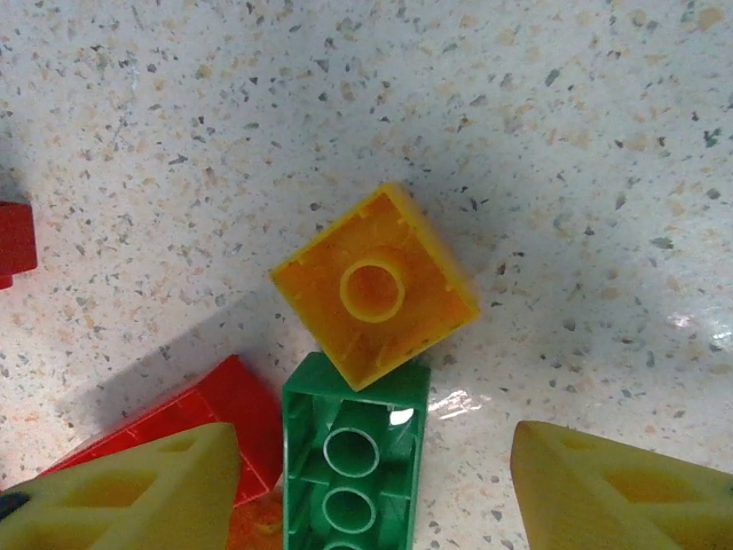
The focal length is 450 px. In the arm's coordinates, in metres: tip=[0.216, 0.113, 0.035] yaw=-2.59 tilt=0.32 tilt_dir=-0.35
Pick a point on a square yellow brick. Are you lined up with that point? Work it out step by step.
Square yellow brick: pixel (377, 288)
Where the gripper would land: (381, 426)
Gap right in the picture: about -0.001 m
Gap up in the picture: about 0.030 m
Picture right, in the arm's axes = (cos(yaw), sin(yaw)) = (cos(-2.59), sin(-2.59)) = (-0.852, -0.524)
Picture up, in the arm's axes = (-sin(yaw), cos(yaw)) = (0.524, -0.852)
Move = gap right * picture right + gap up * picture up = -0.001 * (-0.852, -0.524) + 0.030 * (0.524, -0.852) = (0.017, -0.025) m
New position = tip + move = (0.216, 0.113) + (0.017, -0.025) = (0.233, 0.088) m
Length of the move = sqrt(0.017^2 + (-0.025)^2) = 0.030 m
Lined up (within 0.02 m)? 0.030 >= 0.02, so no
